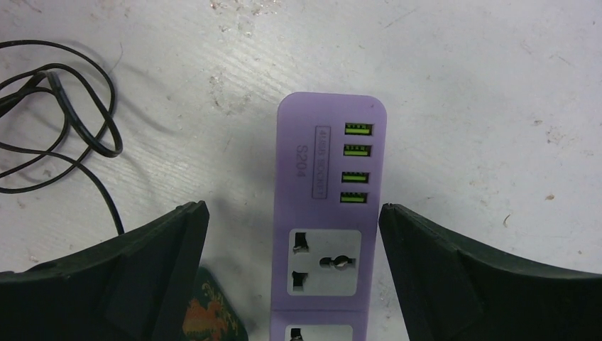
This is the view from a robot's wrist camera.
Which of the purple socket strip near column 323, row 213 and the spot at pixel column 558, row 170 is the camera farther from?
=> the spot at pixel column 558, row 170
Which of these is closer to the viewer: the spot at pixel column 136, row 241 or the spot at pixel column 201, row 208?
=> the spot at pixel column 136, row 241
Where along the depth axis is the spot at pixel column 42, row 182, counting from the camera? Report lengths in m.
=> 0.160 m
What distance separates the spot at pixel column 214, row 175 from the camera? Report lengths in m.
=> 0.165 m
What's the camera depth reading for the spot at pixel column 453, row 114? Report lengths in m.
=> 0.168 m
